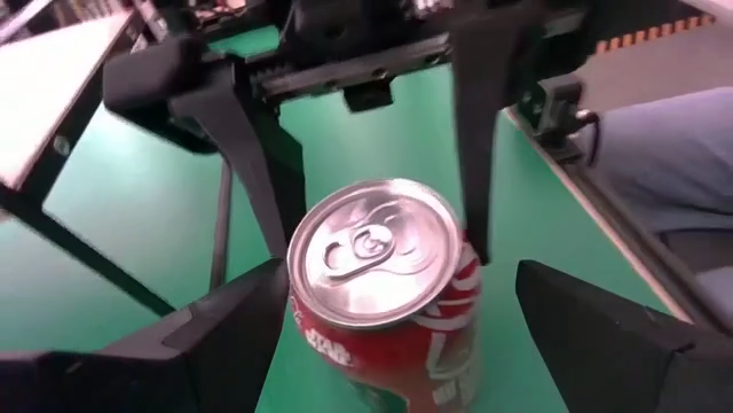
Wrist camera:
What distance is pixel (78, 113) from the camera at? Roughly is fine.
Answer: About 18 cm.
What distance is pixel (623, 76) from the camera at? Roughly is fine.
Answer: About 147 cm.
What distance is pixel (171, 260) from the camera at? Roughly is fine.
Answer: About 30 cm.
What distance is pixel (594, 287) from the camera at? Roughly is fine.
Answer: About 8 cm.
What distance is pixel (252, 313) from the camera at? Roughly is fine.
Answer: About 8 cm.
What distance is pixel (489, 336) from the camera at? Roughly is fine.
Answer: About 21 cm.
